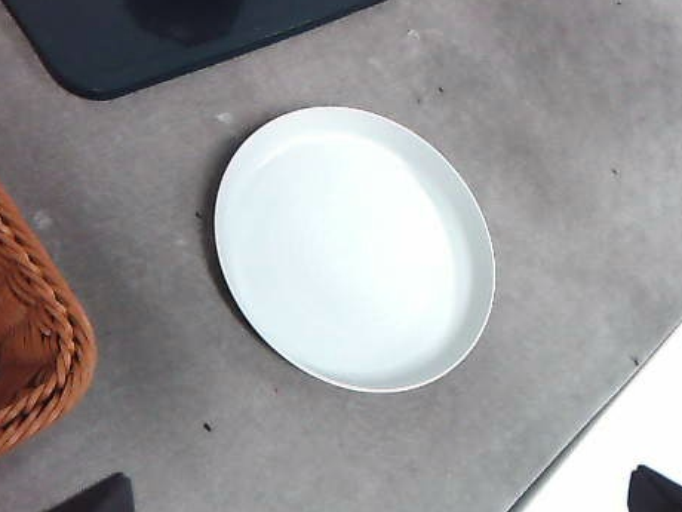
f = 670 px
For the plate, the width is 18.7 centimeters.
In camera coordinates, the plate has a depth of 42.3 centimeters.
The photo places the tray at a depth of 38.5 centimeters.
